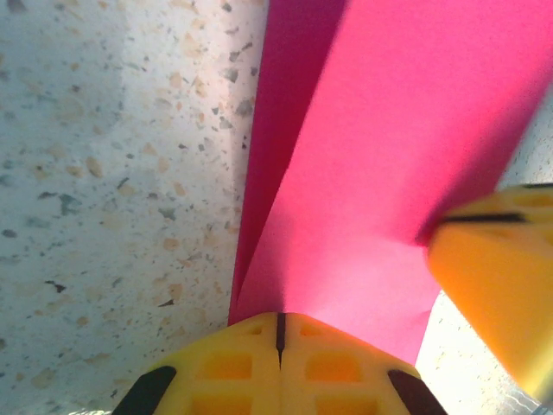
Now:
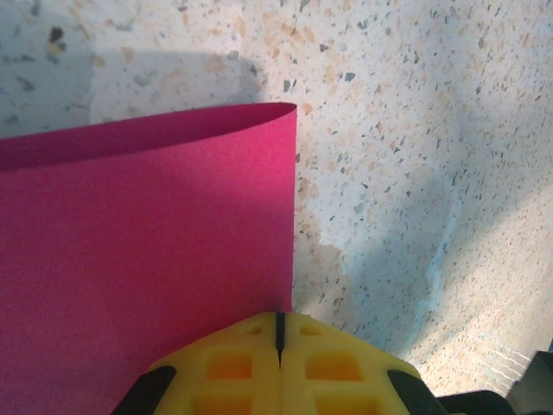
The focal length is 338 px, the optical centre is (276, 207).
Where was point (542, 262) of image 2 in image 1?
out of view
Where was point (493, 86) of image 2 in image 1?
out of view
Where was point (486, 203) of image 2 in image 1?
out of view
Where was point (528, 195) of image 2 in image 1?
out of view
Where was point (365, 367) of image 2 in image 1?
on the gripper
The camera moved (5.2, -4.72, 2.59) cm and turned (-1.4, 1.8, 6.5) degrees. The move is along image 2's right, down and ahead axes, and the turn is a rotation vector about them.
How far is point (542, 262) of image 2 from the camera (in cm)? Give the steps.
Same point in image 1: out of view, so can't triangulate
Depth ≈ 29.2 cm
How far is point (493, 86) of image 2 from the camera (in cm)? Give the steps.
Same point in image 1: out of view, so can't triangulate
Depth ≈ 14.1 cm
